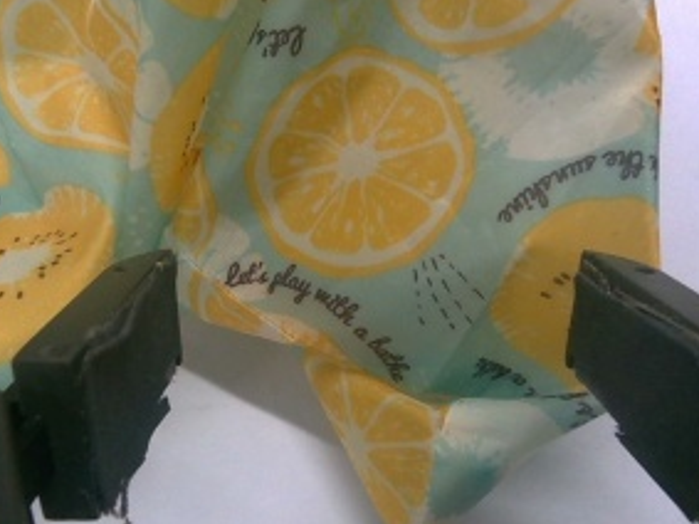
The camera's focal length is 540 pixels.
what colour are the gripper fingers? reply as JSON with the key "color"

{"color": "black"}

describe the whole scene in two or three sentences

A crinkled, thin sheet of material with a fruit print and handwriting-style text hangs or lies between two dark gripper fingers. The print has citrus slices and other yellow fruit on a pale teal background. Behind it is a plain whitish surface.

Which would the camera see as farther away: the spot at pixel (x=285, y=401) or the spot at pixel (x=364, y=394)?

The spot at pixel (x=285, y=401), by depth.

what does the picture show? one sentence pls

A teal, fruit-patterned piece of thin material with printed words, seen between two gripper fingers against a whitish surface.

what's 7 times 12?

7 times 12 is 84.

Quick one: depth of the spot seen at (x=347, y=142)?

The depth is 12.9 centimetres.

